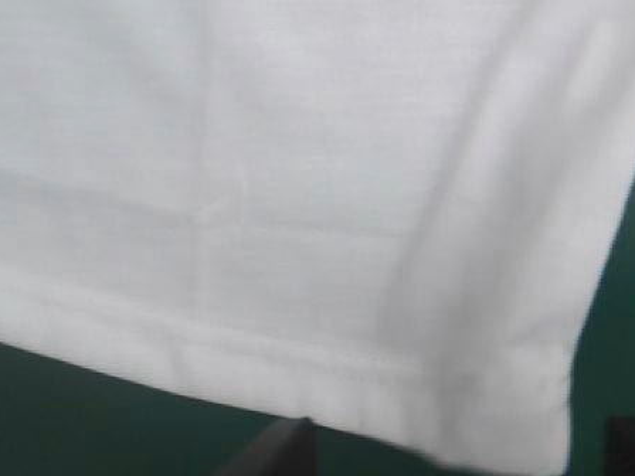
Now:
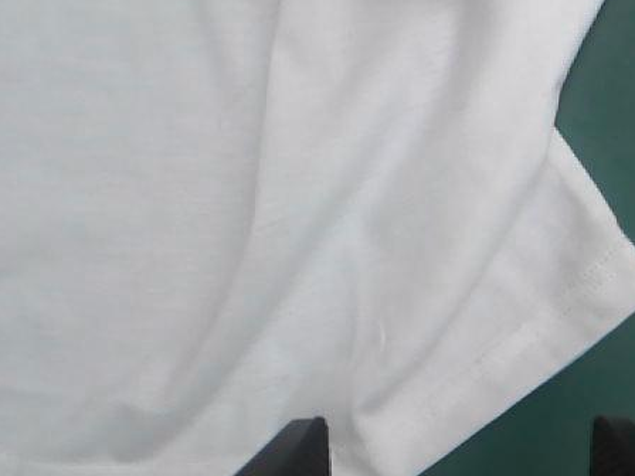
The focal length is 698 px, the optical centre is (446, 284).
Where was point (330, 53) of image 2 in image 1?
out of view
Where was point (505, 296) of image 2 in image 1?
out of view
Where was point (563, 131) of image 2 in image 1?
out of view
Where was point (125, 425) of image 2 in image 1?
out of view
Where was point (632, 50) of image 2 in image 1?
out of view
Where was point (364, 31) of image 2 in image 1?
out of view
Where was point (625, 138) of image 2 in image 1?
out of view
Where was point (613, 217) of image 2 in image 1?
out of view
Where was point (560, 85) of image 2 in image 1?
out of view
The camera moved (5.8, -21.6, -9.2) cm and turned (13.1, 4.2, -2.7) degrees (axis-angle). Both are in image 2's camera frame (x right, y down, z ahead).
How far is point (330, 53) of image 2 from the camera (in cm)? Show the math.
Same point in image 1: out of view, so can't triangulate
Estimated depth: about 26.7 cm
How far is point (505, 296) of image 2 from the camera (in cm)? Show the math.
Same point in image 1: out of view, so can't triangulate
Estimated depth: about 25.9 cm
